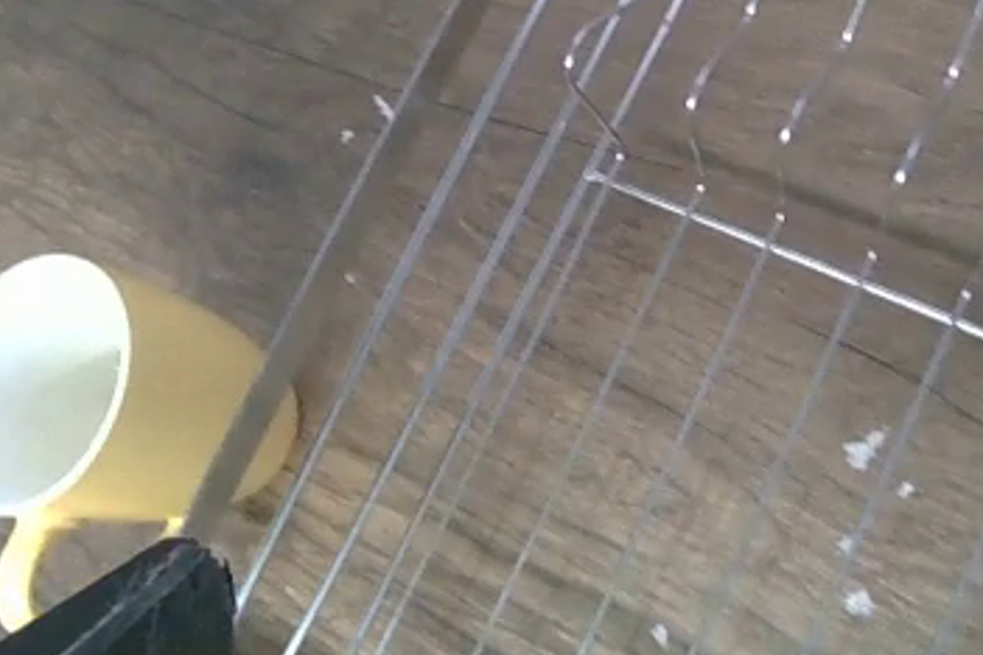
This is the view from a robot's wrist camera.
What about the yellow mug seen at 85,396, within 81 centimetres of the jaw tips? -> Yes
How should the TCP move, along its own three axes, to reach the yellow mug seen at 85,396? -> Left: 18.4 centimetres, down: 14.6 centimetres and forward: 24.3 centimetres
